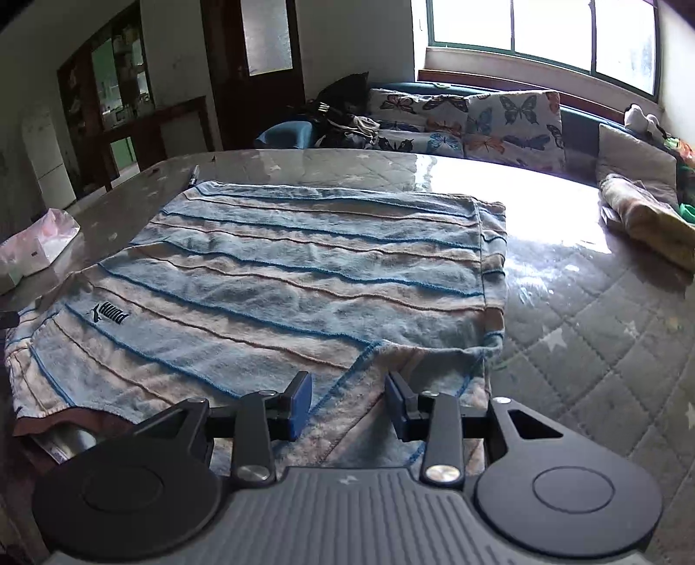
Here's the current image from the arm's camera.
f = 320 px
Along the camera's viewing axis, the quilted mattress at <587, 330> is 20 cm out.
Pixel <597, 326> lies at roughly 20 cm from the camera.
The camera sees pixel <542, 292> at a depth of 23 cm.
